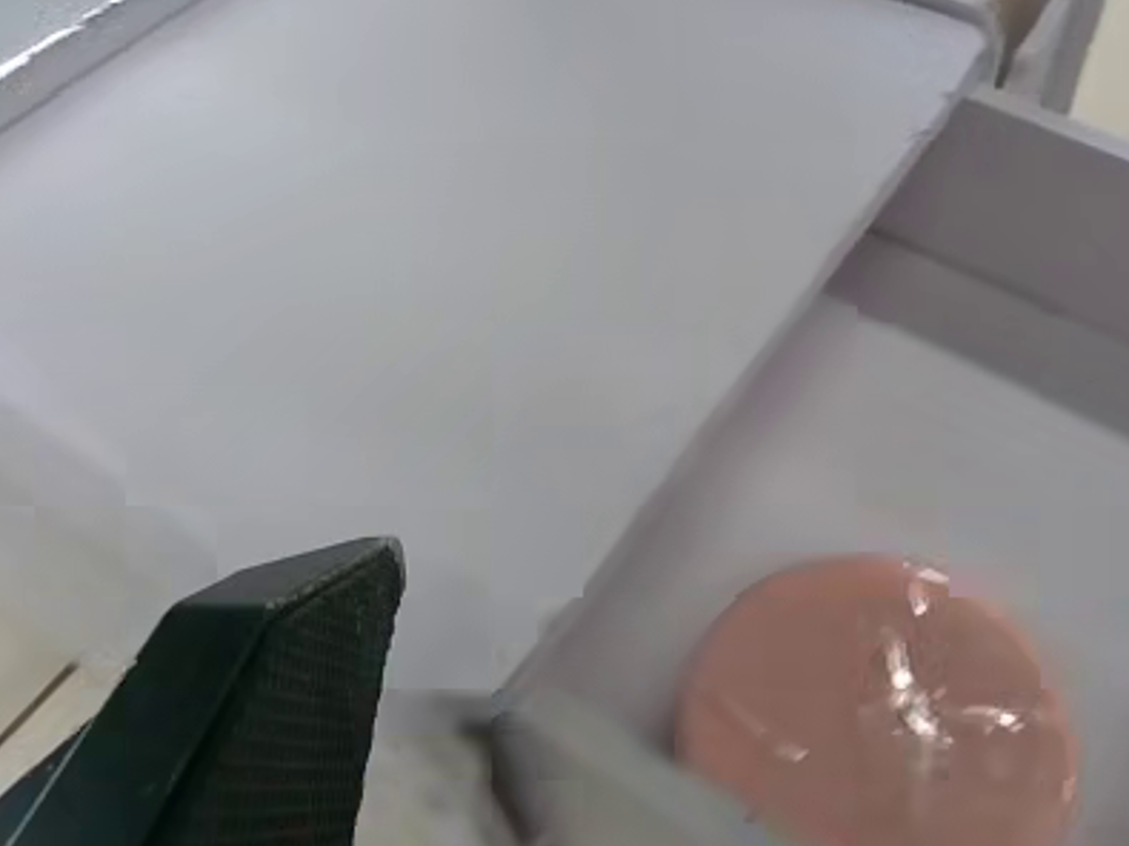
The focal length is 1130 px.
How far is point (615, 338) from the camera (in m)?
0.154
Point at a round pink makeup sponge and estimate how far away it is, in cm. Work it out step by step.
Position in the image: (887, 724)
Edge pixels: (727, 610), (1057, 841)
Size in the image = sqrt((1057 - 727)^2 + (841 - 610)^2) = 403 px
Physical size ≈ 5.4 cm
Depth = focal length * physical size / size in the image = 1130 * 5.4 / 403 = 15.1 cm
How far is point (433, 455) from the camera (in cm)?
14.2
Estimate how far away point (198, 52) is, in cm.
19.2
